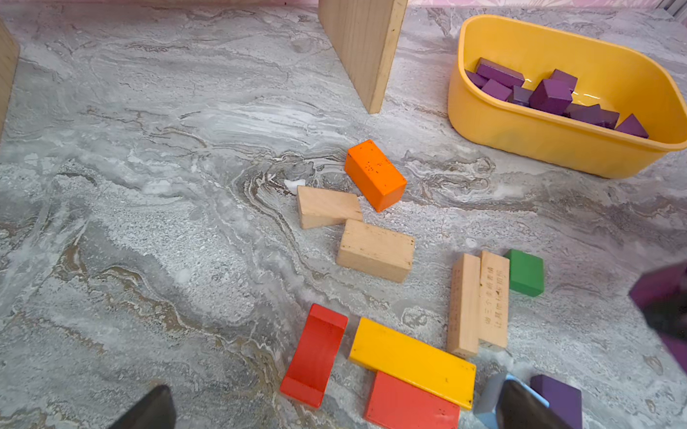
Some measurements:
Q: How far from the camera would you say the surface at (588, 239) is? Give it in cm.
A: 33.5
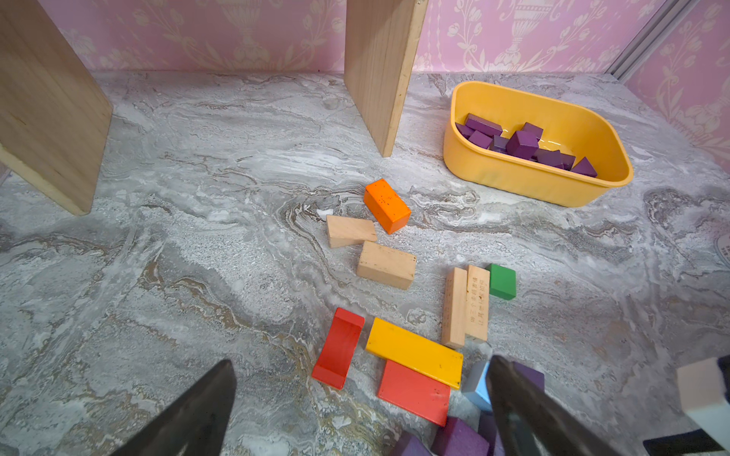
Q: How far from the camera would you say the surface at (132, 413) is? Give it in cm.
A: 21.0
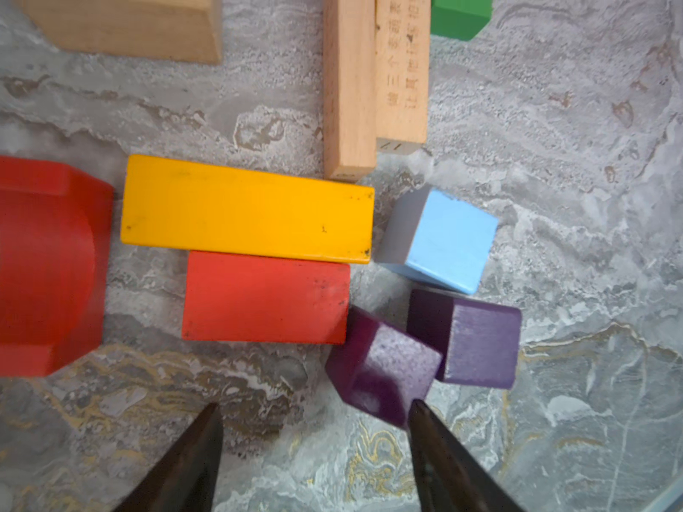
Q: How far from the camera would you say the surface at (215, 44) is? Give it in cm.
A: 10.2
